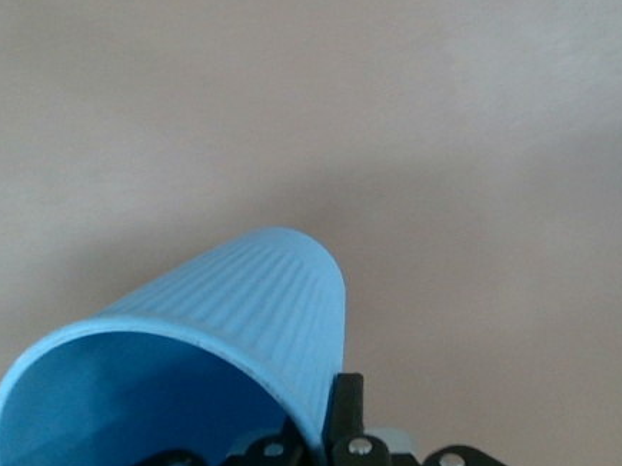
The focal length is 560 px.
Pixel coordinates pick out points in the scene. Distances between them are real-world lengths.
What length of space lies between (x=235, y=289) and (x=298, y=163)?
0.321 metres

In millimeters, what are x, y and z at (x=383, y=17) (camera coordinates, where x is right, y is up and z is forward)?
(57, 169, 422)

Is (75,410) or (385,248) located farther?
(385,248)

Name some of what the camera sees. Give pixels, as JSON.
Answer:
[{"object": "cup", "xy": [192, 349]}]

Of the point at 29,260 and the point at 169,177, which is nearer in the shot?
the point at 169,177

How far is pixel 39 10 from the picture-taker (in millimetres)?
483

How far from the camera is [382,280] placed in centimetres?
46.6

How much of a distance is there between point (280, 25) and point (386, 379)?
0.311 metres

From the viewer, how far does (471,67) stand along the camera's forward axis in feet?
1.363

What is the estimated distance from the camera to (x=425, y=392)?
47.8cm

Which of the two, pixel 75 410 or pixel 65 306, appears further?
pixel 65 306

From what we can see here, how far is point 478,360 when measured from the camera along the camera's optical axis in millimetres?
462

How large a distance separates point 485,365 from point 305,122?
25.3 cm

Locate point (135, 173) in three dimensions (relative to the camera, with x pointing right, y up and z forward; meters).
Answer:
(-0.151, 0.052, 0.495)

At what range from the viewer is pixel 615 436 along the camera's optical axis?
1.472 feet

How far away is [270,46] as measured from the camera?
44.7cm

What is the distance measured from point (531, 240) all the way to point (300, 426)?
0.356m

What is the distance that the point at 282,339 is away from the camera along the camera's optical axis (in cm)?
13.7
